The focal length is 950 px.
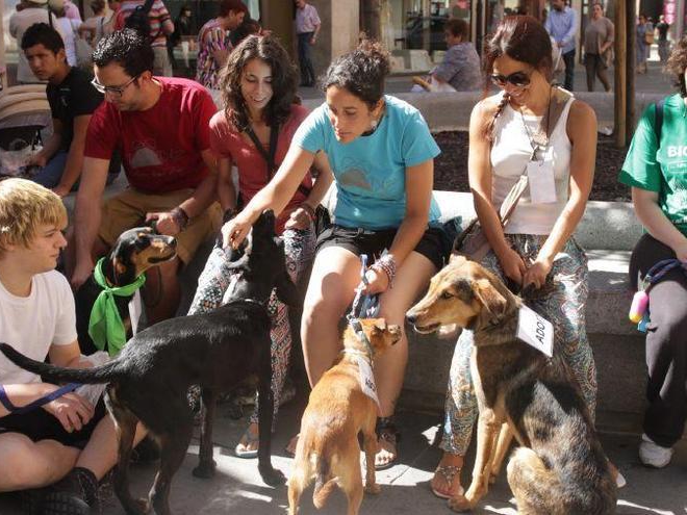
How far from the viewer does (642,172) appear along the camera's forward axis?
13.5 feet

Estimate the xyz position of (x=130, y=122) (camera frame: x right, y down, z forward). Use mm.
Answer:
(-1075, -684, 4839)

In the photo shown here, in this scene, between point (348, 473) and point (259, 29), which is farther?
point (259, 29)

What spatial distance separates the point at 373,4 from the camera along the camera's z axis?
977 cm

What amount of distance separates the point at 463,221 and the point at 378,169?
0.87m

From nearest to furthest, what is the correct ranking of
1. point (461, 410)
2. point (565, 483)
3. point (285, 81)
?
point (565, 483), point (461, 410), point (285, 81)

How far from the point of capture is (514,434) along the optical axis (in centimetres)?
354

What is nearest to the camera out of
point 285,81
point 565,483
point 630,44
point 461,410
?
point 565,483

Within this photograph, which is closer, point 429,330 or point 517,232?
point 429,330

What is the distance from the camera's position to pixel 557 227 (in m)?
3.95

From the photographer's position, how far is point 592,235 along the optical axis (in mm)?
5010

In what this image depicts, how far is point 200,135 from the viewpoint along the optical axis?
4855mm

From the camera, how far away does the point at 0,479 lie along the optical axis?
334 cm

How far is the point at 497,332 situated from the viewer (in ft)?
11.7

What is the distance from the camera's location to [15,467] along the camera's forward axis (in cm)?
332

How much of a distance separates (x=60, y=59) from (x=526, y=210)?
316cm

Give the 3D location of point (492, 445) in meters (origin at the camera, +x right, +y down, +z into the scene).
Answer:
(0.57, 0.72, 3.62)

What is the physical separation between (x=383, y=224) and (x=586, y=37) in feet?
51.2

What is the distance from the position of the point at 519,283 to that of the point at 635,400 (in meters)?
0.86

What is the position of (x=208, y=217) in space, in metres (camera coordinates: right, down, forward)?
(-0.69, -0.20, 4.92)

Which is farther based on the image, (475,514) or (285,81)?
(285,81)

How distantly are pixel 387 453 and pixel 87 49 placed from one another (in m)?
8.71

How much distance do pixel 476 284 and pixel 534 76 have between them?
1083mm
